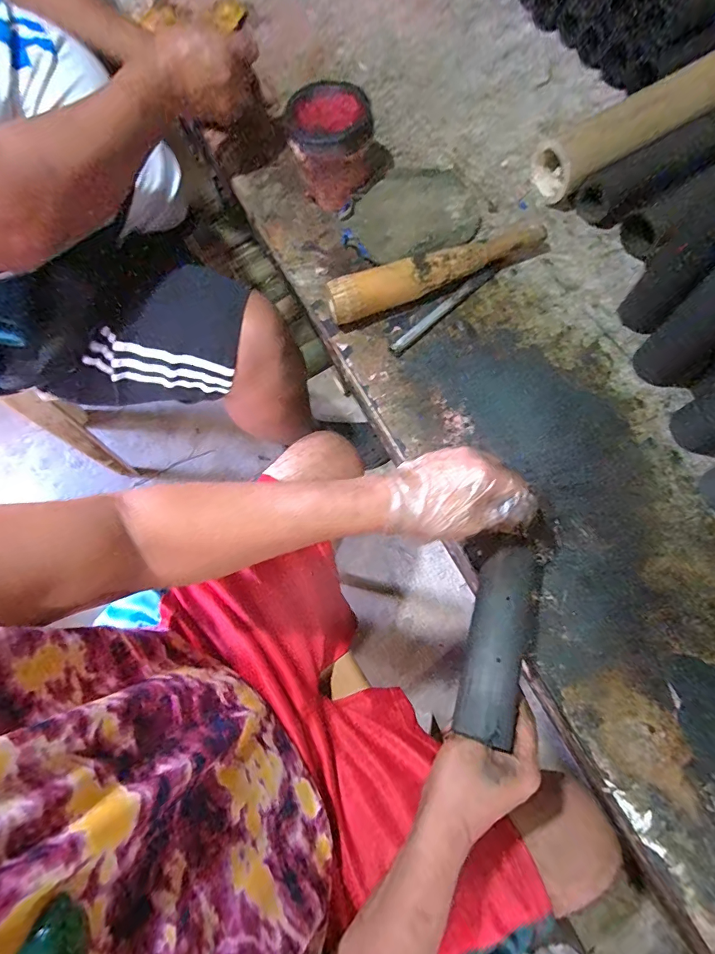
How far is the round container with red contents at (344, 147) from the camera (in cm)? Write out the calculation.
Endpoints: (296, 90), (344, 211)
Real size ≈ 17.1 cm
Size in pixels = √((344 − 296)² + (211 − 90)²) = 130 px
Focal length ≈ 430 px
Depth = focal length × real size ÷ size in pixels = 430 × 17.1 ÷ 130 = 56.6 cm
